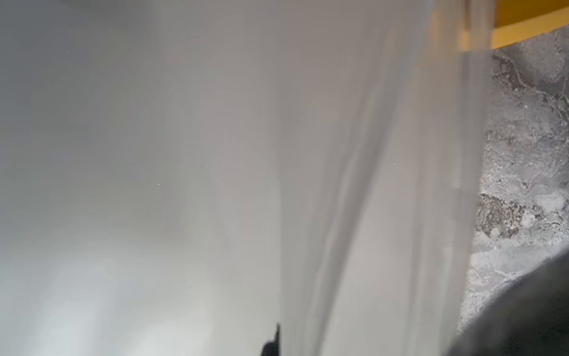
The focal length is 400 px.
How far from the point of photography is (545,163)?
31.1 centimetres

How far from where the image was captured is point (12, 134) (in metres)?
0.148

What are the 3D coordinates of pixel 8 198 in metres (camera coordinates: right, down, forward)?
(-0.100, 0.006, 0.150)

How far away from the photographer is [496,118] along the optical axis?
27.7 centimetres

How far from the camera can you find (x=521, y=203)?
0.997 feet

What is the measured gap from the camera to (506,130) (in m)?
0.283

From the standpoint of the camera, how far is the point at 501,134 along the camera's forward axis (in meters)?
0.281

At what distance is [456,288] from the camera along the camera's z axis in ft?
0.903

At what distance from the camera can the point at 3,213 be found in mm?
150

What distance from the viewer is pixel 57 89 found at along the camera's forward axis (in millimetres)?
152
